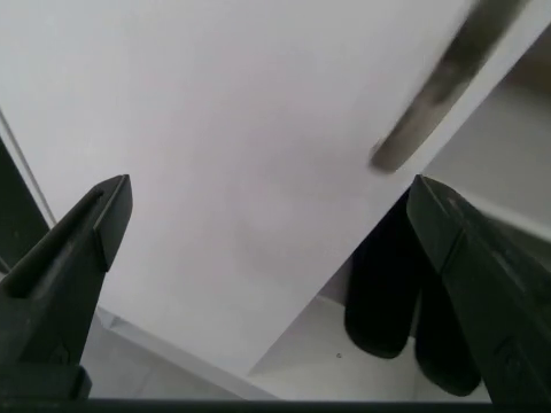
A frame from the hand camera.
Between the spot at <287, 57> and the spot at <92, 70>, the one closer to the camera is the spot at <287, 57>.
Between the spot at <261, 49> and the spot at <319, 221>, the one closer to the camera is the spot at <261, 49>.
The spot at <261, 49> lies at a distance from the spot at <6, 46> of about 174 millimetres.
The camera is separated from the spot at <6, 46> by 225 millimetres.
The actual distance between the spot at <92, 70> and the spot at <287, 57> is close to 124 millimetres.
